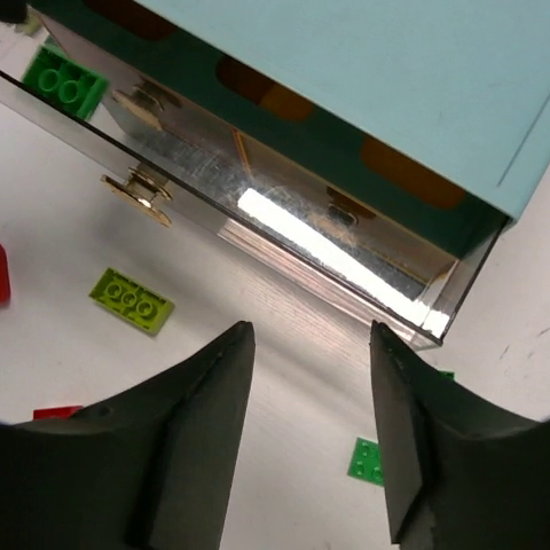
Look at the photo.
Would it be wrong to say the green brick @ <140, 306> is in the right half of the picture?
yes
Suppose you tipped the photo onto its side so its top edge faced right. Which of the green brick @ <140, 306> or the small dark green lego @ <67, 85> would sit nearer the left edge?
the green brick
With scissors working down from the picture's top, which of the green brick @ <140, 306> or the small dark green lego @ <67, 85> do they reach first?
the small dark green lego
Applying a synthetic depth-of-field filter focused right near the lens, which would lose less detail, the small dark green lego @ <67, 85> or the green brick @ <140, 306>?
the small dark green lego
